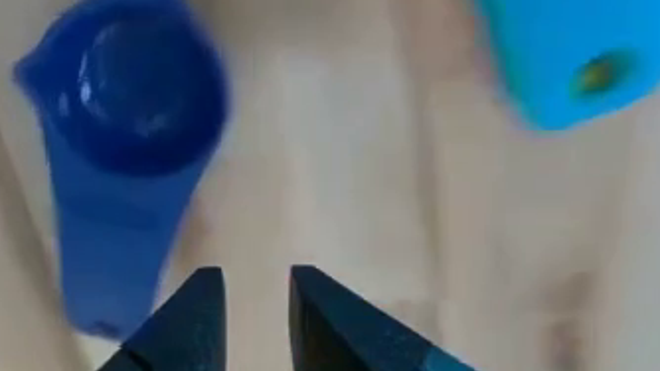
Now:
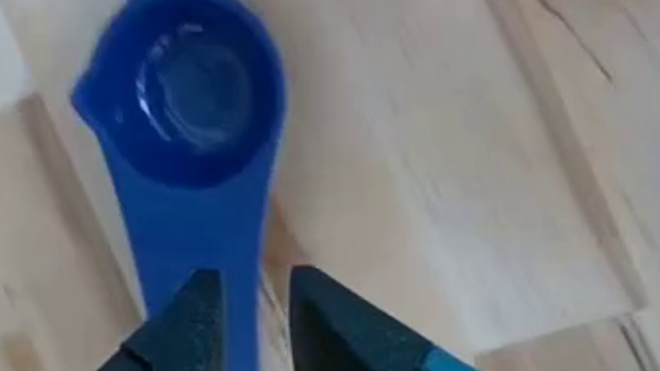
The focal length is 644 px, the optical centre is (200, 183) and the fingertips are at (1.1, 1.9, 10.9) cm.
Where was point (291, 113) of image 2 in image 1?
[230, 132]
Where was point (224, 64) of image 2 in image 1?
[169, 65]
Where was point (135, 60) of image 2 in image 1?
[82, 48]
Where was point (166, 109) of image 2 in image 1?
[105, 94]
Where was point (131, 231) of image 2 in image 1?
[60, 201]
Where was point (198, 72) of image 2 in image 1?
[141, 65]
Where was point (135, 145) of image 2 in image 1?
[74, 126]
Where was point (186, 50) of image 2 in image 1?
[132, 43]
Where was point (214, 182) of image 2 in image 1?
[149, 174]
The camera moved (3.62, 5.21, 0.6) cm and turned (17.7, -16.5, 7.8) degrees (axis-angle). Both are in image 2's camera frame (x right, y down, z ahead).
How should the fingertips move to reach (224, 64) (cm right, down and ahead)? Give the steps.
Same point in image 1: (169, 65)
Lens distortion: small
Without the rotation = (169, 65) rotated by (-17.7, 16.5, -7.8) degrees = (356, 258)
Shift in y = 258 - 64 = 194 px
Pixels from centre = 258 - 183 = 75 px
Depth = (focal length * move down - pixels from centre * move ahead) / shift = (644 * 5.21 - 75 * 0.6) / 194 = (3355.24 - 45) / 194 = 3310.24 / 194 = 17.1 cm
Right of the camera = (x - centre x) * depth / focal length = (224 - 200) * 17.1 / 644 = 0.6 cm
Down from the camera = (y - centre y) * depth / focal length = (64 - 183) * 17.1 / 644 = -3.2 cm
From the fingertips = (right, down, depth) - fingertips = (0.6, -3.2, 17.1) - (1.1, 1.9, 10.9) = (-0.5, -5.1, 6.2) cm
Is that point where the fingertips would close? no
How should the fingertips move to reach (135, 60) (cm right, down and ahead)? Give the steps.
Same point in image 1: (82, 48)
Lens distortion: small
Without the rotation = (82, 48) rotated by (-17.7, 16.5, -7.8) degrees = (267, 254)
Shift in y = 254 - 60 = 194 px
Pixels from centre = 254 - 183 = 71 px
Depth = (focal length * move down - pixels from centre * move ahead) / shift = (644 * 5.21 - 71 * 0.6) / 194 = (3355.24 - 42.6) / 194 = 3312.64 / 194 = 17.1 cm
Right of the camera = (x - centre x) * depth / focal length = (135 - 200) * 17.1 / 644 = -1.7 cm
Down from the camera = (y - centre y) * depth / focal length = (60 - 183) * 17.1 / 644 = -3.3 cm
From the fingertips = (right, down, depth) - fingertips = (-1.7, -3.3, 17.1) - (1.1, 1.9, 10.9) = (-2.8, -5.2, 6.2) cm
Is that point where the fingertips would close? no
